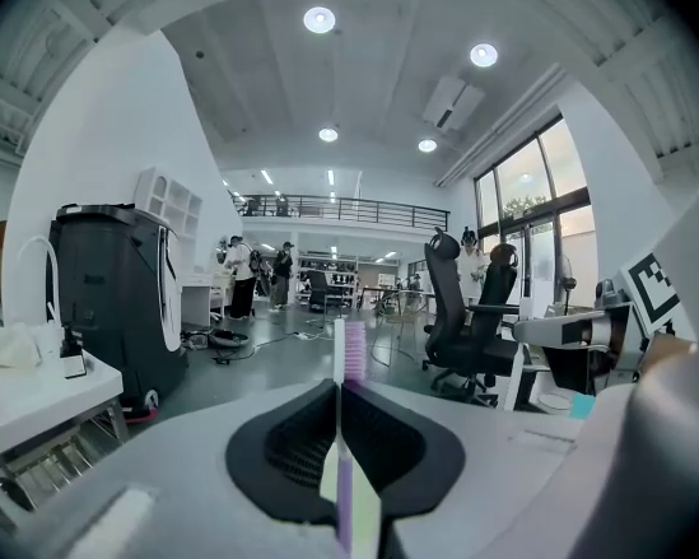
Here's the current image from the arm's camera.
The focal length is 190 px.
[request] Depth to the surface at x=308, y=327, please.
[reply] The depth is 2.97 m.
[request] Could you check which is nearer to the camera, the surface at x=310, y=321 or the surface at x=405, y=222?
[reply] The surface at x=310, y=321, it seems.
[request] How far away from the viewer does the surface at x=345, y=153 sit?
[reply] Depth: 5.64 m.
